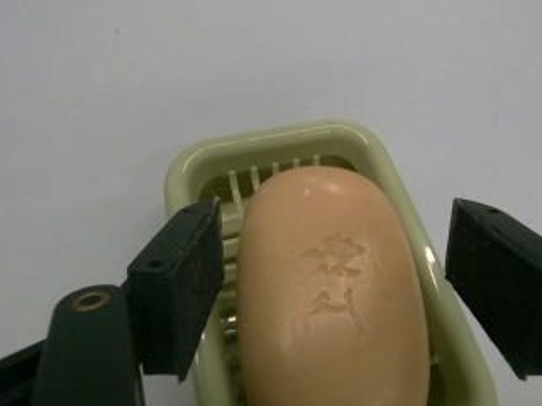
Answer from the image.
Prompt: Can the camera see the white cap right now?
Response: no

